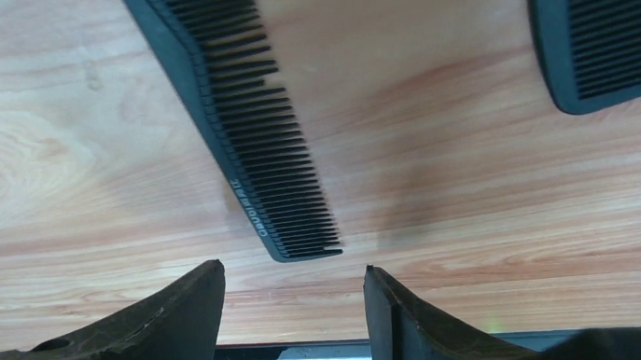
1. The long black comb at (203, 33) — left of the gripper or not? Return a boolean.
true
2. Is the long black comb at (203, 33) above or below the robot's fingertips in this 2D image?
above
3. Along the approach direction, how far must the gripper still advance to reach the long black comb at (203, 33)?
0.9 cm
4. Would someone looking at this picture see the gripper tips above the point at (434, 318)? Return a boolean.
true
